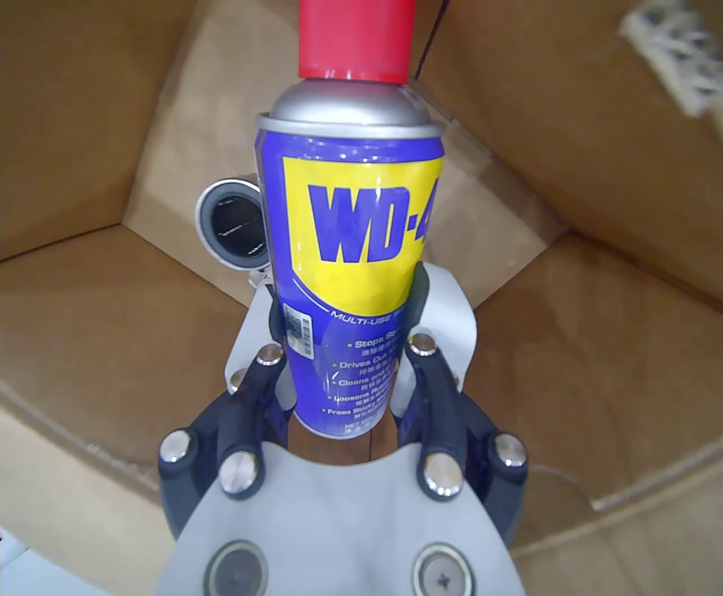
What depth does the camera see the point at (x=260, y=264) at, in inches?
Approximately 6.2 in.
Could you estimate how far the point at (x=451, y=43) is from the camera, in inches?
Its depth is about 3.5 in.
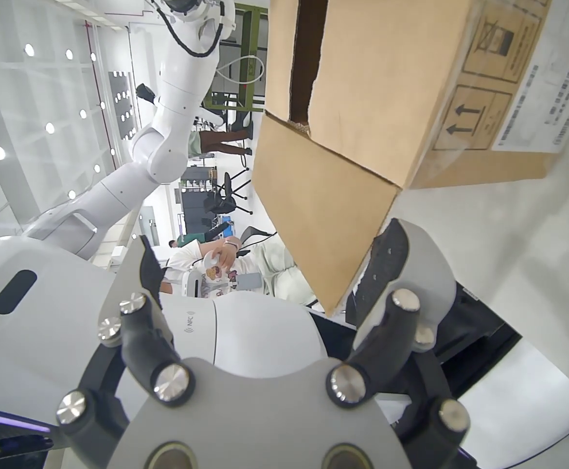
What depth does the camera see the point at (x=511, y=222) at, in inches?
Approximately 8.7 in.
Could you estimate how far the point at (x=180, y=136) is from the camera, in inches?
Its depth is about 20.5 in.
